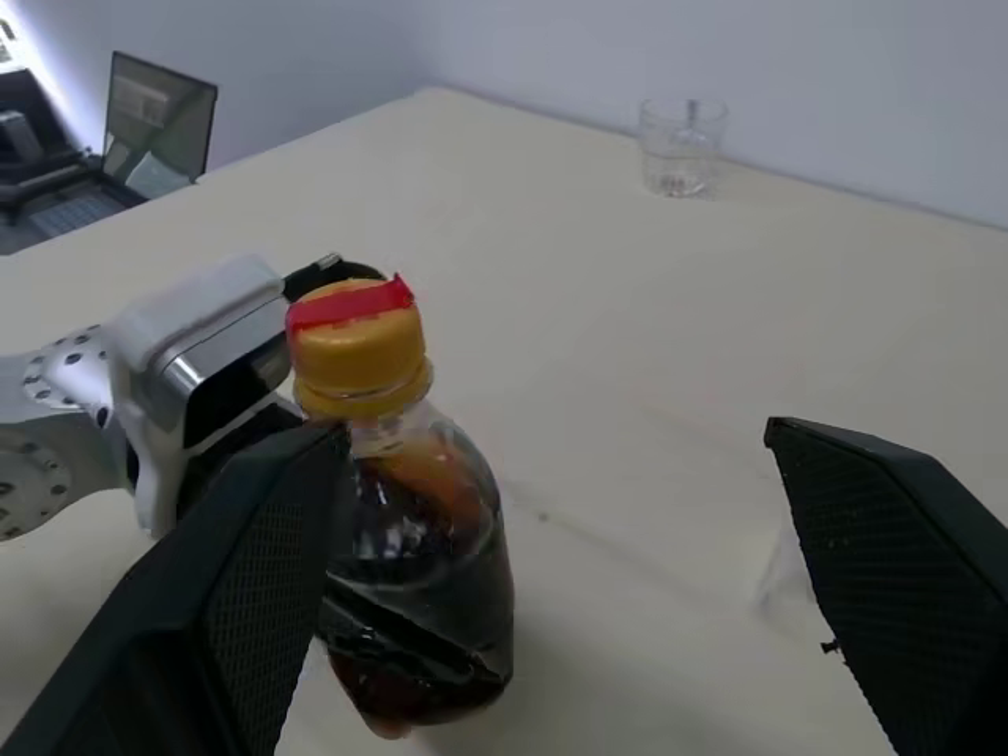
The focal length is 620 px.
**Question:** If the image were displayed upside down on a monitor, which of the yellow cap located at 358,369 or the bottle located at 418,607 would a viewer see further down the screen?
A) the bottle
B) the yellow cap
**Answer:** B)

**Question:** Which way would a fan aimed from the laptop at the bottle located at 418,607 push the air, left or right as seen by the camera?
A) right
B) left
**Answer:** A)

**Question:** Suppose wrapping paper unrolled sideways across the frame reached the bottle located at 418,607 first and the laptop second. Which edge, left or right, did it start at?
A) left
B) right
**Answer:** B)

